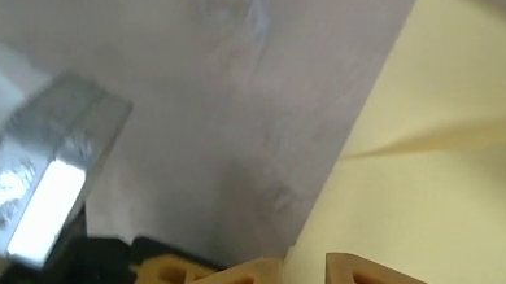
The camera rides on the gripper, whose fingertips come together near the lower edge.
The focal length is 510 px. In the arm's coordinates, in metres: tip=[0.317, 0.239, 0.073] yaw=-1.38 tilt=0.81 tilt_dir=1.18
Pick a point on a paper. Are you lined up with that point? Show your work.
Paper: at (500, 161)
Where the gripper would land if it went straight down: (456, 208)
Gap right in the picture ≈ 0.012 m
Gap up in the picture ≈ 0.015 m
Picture right, in the arm's axes = (cos(yaw), sin(yaw)) = (cos(-1.38), sin(-1.38)) = (0.190, -0.982)
Picture up, in the arm's axes = (-sin(yaw), cos(yaw)) = (0.982, 0.190)
Move = gap right × picture right + gap up × picture up = 0.012 × (0.190, -0.982) + 0.015 × (0.982, 0.190) = (0.017, -0.009) m
Goal = tip + move = (0.317, 0.239) + (0.017, -0.009) = (0.334, 0.230) m
Length of the move = √(0.017² + (-0.009)²) = 0.019 m
Lined up (within 0.02 m)? 0.019 < 0.02, so yes
